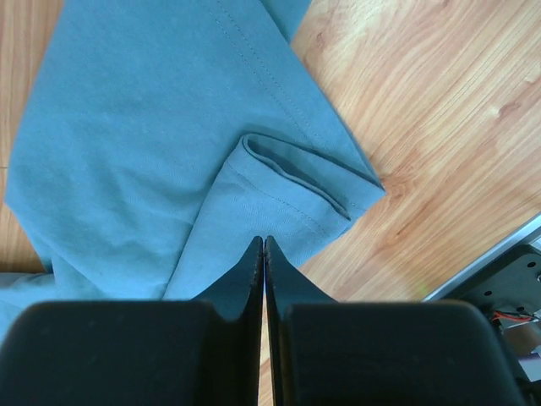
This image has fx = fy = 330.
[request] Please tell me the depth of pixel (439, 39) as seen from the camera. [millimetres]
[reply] The camera is 171 mm from pixel (439, 39).
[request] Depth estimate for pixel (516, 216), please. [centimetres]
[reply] Around 23.8 cm.
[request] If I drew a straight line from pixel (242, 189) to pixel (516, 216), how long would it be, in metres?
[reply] I'd say 0.203 m.
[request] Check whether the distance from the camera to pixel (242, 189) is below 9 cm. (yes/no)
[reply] No.
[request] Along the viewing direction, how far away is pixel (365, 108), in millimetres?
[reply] It's 194 mm away.
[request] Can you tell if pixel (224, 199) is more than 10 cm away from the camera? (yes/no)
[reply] Yes.
